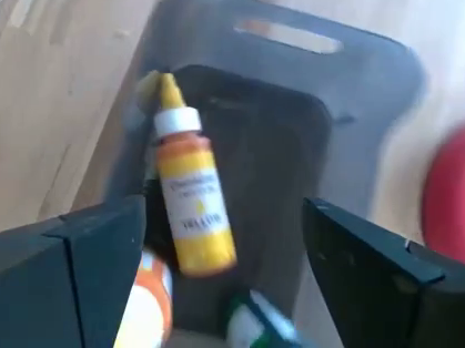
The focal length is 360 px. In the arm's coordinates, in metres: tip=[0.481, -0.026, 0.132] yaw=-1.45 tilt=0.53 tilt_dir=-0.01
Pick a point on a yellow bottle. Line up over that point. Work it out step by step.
Yellow bottle: at (193, 204)
Where the gripper would land: (199, 210)
Error right in the image ≈ -0.003 m
Error up in the image ≈ 0.003 m
Image right, in the arm's axes = (cos(yaw), sin(yaw)) = (cos(-1.45), sin(-1.45)) = (0.121, -0.993)
Image up, in the arm's axes = (-sin(yaw), cos(yaw)) = (0.993, 0.121)
Move = error right × image right + error up × image up = -0.003 × (0.121, -0.993) + 0.003 × (0.993, 0.121) = (0.003, 0.003) m
Goal = tip + move = (0.481, -0.026) + (0.003, 0.003) = (0.484, -0.023) m
Length of the move = √(0.003² + 0.003²) = 0.004 m
Lined up before the move (within 0.02 m)? 0.004 < 0.02, so yes
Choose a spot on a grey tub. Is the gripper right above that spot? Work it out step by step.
Grey tub: at (365, 82)
Where the gripper would land: (199, 210)
Error right in the image ≈ 0.125 m
Error up in the image ≈ 0.093 m
Image right, in the arm's axes = (cos(yaw), sin(yaw)) = (cos(-1.45), sin(-1.45)) = (0.121, -0.993)
Image up, in the arm's axes = (-sin(yaw), cos(yaw)) = (0.993, 0.121)
Move = error right × image right + error up × image up = 0.125 × (0.121, -0.993) + 0.093 × (0.993, 0.121) = (0.107, -0.113) m
Goal = tip + move = (0.481, -0.026) + (0.107, -0.113) = (0.588, -0.139) m
Length of the move = √(0.107² + (-0.113)²) = 0.156 m
Lined up (within 0.02 m)? 0.156 ≥ 0.02, so no
